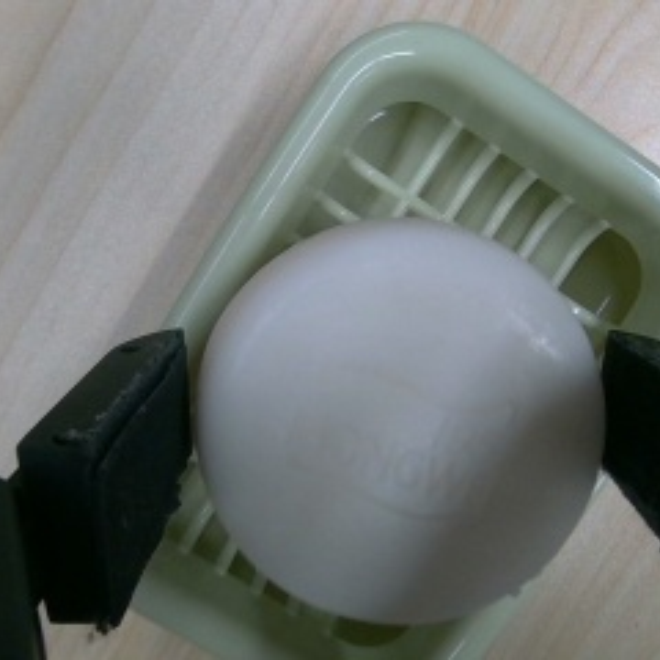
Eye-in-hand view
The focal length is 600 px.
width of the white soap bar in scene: 5.6 cm
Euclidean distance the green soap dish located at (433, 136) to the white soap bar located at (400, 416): 7.0 cm
